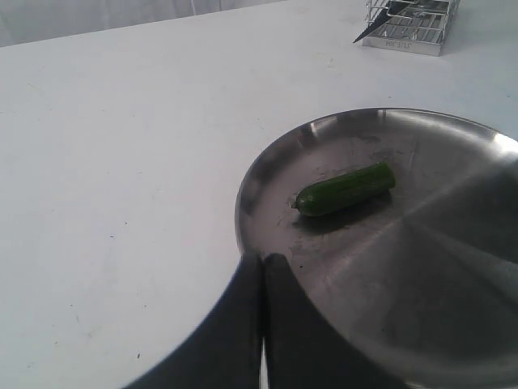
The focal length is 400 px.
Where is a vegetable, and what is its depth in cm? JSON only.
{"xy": [343, 188], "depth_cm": 30.6}
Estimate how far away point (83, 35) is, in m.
0.667
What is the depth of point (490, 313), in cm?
24.4
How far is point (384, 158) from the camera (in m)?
0.356
